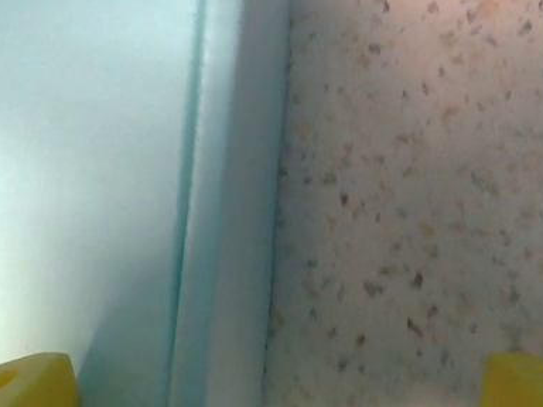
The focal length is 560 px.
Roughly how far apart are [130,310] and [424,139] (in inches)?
2.83

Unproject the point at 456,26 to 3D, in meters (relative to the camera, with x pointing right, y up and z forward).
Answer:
(0.041, 0.039, 0.121)

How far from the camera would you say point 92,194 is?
0.097m

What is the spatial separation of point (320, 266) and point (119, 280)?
5.0 centimetres

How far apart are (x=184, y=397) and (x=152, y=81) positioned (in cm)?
5.4

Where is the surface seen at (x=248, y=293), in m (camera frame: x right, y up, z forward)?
(-0.005, -0.018, 0.112)

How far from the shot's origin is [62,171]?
0.099 metres

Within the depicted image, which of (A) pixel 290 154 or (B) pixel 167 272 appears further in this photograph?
(A) pixel 290 154

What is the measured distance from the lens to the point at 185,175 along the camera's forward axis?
9.3 centimetres

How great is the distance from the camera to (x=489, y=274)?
0.119 meters

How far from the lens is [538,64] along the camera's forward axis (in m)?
0.116

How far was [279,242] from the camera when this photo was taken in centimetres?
13.1

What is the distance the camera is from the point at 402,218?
4.87 inches

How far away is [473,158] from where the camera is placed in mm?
120

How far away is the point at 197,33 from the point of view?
9.4cm

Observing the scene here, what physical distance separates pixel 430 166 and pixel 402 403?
52 mm

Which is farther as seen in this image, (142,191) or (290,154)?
(290,154)

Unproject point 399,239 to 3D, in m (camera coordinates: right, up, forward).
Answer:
(0.028, -0.008, 0.124)

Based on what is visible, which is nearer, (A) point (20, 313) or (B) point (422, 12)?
(A) point (20, 313)

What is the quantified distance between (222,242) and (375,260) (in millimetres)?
45
